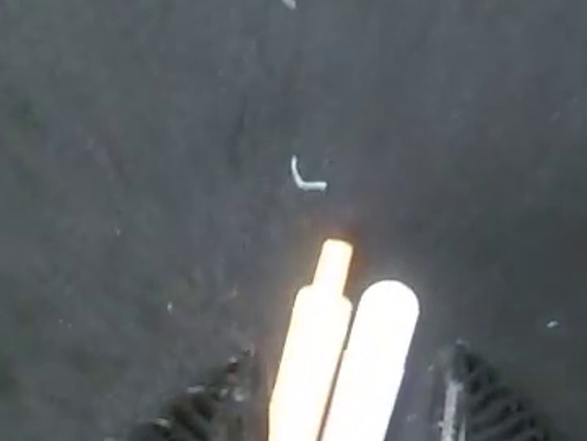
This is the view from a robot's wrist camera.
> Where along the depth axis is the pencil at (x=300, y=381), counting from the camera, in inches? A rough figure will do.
6 in
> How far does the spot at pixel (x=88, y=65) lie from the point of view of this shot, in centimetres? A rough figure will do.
14 cm
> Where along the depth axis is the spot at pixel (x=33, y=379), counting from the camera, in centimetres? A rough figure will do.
15 cm
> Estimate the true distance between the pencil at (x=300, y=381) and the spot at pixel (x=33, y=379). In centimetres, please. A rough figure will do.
5 cm
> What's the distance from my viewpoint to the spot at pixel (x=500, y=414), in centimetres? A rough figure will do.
11 cm
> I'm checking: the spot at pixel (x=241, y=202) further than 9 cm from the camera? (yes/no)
yes
